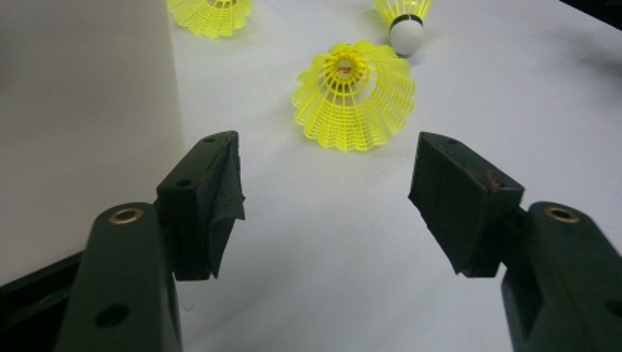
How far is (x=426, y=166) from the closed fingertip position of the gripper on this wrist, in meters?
0.033

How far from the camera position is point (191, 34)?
0.756ft

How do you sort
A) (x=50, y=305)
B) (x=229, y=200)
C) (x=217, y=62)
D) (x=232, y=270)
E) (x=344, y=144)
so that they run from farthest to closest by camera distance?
(x=217, y=62) → (x=344, y=144) → (x=232, y=270) → (x=229, y=200) → (x=50, y=305)

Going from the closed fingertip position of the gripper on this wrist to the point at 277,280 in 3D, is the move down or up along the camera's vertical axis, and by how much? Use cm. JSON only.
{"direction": "down", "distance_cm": 4.9}

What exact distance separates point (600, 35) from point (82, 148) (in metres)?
0.540

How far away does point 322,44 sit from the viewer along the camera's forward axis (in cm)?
25.5

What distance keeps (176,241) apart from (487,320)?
0.455ft

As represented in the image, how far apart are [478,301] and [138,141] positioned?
0.156 metres

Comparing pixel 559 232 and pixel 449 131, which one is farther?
pixel 449 131

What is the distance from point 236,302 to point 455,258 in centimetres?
8.4

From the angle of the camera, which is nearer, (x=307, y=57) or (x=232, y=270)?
(x=232, y=270)

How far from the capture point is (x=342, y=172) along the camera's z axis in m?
0.178

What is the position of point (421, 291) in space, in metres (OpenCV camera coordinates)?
(0.050, 0.052, 0.145)

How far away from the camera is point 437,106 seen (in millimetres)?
235

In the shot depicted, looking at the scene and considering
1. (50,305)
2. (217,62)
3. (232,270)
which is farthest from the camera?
(217,62)

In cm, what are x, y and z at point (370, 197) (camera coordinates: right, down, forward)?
(3.2, 1.1, 17.2)

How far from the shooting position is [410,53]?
260mm

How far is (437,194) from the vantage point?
9.5cm

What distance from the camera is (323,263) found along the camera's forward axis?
144 millimetres

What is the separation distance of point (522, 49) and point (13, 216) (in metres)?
0.407

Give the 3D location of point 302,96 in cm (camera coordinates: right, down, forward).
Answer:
(-0.5, -4.5, 17.7)

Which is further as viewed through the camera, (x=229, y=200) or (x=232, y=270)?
(x=232, y=270)

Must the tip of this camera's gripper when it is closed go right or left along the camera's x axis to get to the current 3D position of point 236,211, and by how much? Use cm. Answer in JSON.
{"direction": "left", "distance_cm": 2.8}

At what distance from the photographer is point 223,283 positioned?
0.130 metres

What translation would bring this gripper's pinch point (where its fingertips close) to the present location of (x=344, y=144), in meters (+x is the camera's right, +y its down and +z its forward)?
(0.015, -0.014, 0.082)

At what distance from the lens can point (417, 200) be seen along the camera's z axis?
108 millimetres

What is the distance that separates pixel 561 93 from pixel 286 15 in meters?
0.253
